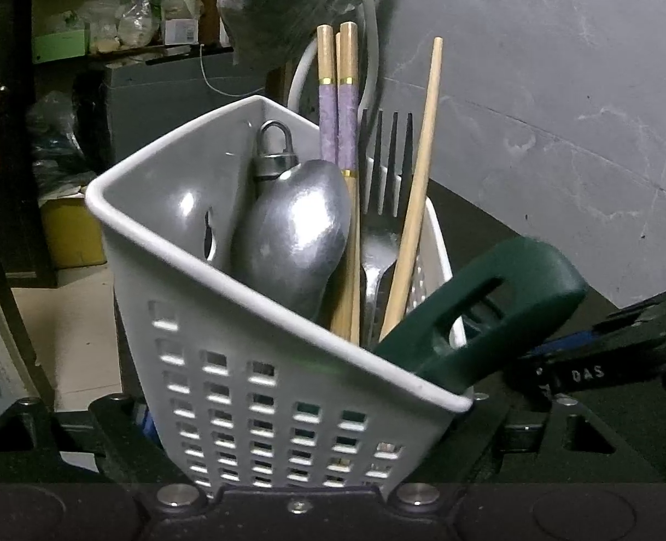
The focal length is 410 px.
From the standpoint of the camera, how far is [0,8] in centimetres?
82.3

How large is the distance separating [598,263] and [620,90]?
0.204m

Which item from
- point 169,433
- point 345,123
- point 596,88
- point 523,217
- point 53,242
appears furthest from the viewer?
point 53,242

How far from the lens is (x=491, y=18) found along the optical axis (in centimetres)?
46.6

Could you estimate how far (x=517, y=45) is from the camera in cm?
44.5

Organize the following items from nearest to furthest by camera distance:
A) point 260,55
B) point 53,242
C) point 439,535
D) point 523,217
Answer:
point 439,535 < point 523,217 < point 260,55 < point 53,242

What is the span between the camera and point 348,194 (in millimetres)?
150

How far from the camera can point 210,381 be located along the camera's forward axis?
85mm

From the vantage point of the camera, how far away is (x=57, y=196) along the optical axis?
4.312 feet

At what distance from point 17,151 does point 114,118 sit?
593 millimetres

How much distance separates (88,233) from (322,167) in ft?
5.395

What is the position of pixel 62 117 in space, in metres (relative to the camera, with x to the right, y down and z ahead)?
(-1.108, -0.648, 1.342)

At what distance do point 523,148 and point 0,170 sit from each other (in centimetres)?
163.1

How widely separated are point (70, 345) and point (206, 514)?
143.7 centimetres

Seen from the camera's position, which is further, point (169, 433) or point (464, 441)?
point (169, 433)

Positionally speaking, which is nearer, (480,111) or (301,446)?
(301,446)

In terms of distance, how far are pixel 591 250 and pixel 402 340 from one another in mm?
444

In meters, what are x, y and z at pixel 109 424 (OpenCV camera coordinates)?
(-0.049, 0.034, 0.076)

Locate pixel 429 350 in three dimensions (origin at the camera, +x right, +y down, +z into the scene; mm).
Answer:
(21, 17, 84)

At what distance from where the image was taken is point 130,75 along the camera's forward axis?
0.883m

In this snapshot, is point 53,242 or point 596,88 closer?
point 596,88

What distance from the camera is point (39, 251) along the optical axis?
4.391 ft

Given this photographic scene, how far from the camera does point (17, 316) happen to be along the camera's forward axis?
0.810 m
